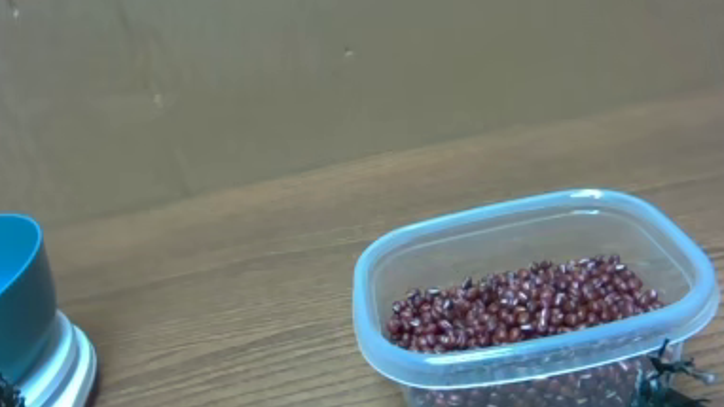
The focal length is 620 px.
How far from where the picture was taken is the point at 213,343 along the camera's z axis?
41.5 centimetres

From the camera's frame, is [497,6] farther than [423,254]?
Yes

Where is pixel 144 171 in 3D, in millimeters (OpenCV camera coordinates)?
(-226, -34, 627)

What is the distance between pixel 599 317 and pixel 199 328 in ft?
0.871

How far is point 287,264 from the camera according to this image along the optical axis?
48.4 cm

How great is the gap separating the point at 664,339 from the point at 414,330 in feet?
0.398

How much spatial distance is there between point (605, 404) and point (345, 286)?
20.2 centimetres

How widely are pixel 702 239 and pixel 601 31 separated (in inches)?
10.13

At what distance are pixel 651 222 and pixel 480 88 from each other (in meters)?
0.320

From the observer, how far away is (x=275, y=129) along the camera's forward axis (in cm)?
61.4

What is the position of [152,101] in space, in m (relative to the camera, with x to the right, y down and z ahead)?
(-0.207, -0.101, 0.592)

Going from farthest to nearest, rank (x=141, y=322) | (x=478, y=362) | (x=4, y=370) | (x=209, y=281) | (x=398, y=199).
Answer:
(x=398, y=199) → (x=209, y=281) → (x=141, y=322) → (x=4, y=370) → (x=478, y=362)

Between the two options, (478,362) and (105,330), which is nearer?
(478,362)

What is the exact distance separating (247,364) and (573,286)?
0.202m

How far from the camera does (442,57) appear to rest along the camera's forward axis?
58.9 cm

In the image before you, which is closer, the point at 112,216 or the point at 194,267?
the point at 194,267

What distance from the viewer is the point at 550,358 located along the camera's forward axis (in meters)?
0.254

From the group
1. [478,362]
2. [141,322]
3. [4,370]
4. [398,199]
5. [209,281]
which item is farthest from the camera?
[398,199]

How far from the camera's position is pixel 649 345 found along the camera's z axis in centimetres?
25.4

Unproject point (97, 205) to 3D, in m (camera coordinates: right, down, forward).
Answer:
(-0.283, 0.002, 0.642)

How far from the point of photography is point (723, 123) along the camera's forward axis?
21.20 inches

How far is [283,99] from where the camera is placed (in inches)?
23.58

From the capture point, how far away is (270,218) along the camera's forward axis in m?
0.560
